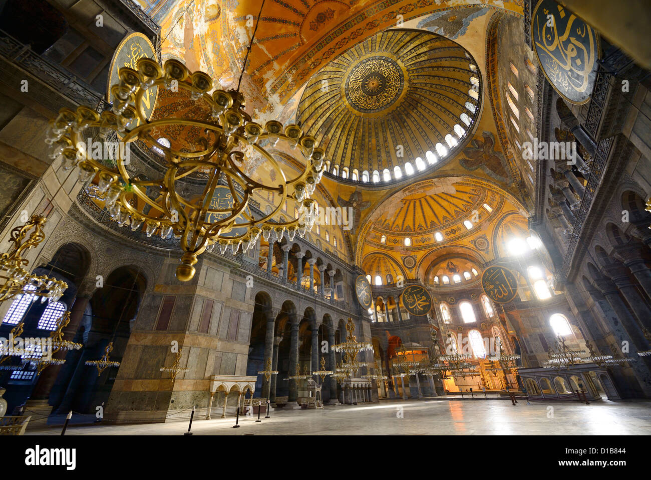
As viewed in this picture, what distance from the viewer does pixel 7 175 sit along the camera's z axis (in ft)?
14.5

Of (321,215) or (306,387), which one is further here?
(321,215)

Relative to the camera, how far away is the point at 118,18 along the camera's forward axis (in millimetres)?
5668

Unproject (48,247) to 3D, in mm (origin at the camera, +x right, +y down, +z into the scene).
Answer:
(-6728, 170, 6387)

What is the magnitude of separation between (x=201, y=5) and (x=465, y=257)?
22602 mm

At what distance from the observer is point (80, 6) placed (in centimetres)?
533

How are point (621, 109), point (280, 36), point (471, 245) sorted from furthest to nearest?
1. point (471, 245)
2. point (280, 36)
3. point (621, 109)

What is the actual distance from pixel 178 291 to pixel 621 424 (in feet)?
33.7

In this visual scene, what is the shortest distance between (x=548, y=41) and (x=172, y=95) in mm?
11478

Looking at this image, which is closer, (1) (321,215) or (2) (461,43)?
(2) (461,43)

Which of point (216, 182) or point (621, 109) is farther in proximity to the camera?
point (621, 109)

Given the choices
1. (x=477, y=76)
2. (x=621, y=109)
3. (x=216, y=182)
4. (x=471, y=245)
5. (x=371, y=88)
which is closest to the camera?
(x=216, y=182)

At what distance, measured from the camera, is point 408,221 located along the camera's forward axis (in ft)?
73.0

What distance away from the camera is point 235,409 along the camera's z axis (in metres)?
8.49

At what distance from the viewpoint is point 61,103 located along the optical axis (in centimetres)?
490

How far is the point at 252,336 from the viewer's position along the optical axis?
15273 mm

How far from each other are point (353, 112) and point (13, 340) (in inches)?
742

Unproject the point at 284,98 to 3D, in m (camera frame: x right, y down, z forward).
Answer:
(-1.66, -5.77, 10.72)

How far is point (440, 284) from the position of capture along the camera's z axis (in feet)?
76.3

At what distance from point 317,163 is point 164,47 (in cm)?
733

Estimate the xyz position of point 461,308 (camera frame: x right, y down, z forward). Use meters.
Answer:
(11.57, 5.84, 22.39)

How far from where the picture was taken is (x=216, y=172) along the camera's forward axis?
358 cm

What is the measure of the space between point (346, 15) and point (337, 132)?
874 centimetres
